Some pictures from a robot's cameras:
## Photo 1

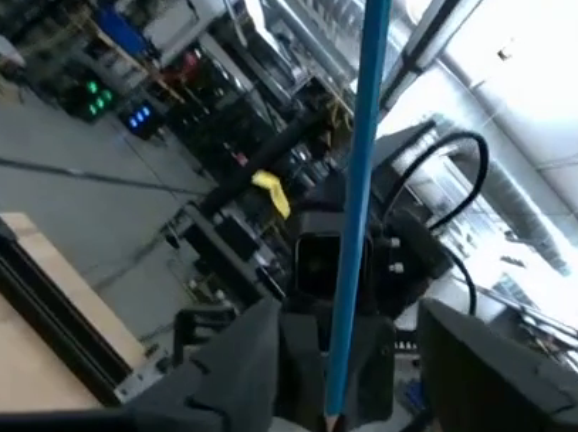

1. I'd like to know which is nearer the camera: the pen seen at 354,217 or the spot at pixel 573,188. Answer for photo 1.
The pen seen at 354,217.
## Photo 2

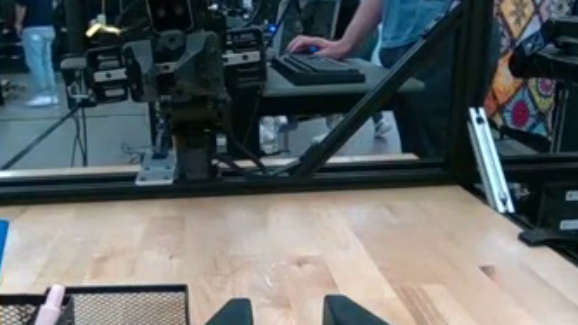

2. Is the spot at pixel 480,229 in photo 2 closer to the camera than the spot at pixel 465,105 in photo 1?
Yep.
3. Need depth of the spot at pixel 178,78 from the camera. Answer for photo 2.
0.59 metres.
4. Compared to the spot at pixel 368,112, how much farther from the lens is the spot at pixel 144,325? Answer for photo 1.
2.56 metres.
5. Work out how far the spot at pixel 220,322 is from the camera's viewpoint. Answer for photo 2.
0.09 metres.
